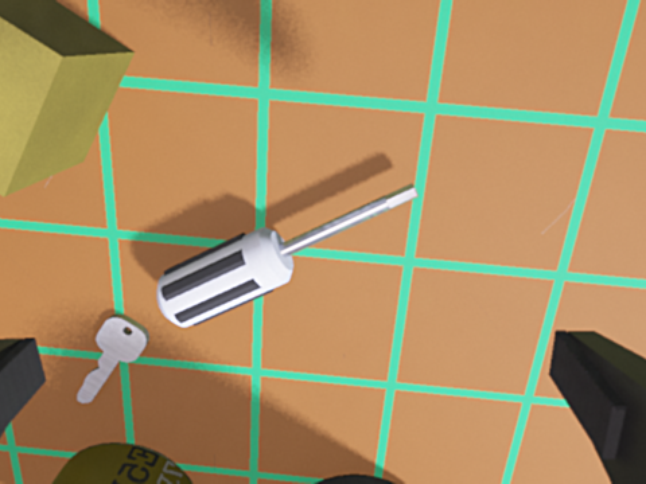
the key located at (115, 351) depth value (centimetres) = 21.3
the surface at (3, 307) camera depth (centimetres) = 21.3
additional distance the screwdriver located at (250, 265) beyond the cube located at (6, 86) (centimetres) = 3.9
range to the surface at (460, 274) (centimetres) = 19.2
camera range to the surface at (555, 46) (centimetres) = 16.1
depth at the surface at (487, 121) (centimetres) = 17.1
